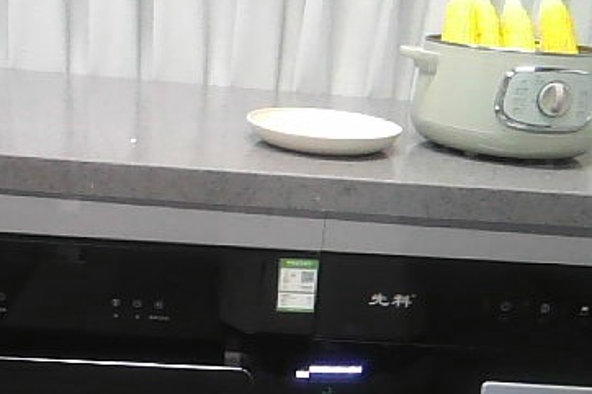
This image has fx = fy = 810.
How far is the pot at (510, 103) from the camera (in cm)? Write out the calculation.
True size ≈ 12.3 cm
Edges: (507, 155), (515, 49)
Apparent size = sqrt((515 - 507)^2 + (155 - 49)^2) = 106 px
Depth = focal length * true size / apparent size = 810 * 12.3 / 106 = 94.0 cm
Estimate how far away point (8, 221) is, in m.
0.88
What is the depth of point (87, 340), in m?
0.94
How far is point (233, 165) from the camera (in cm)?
88.8
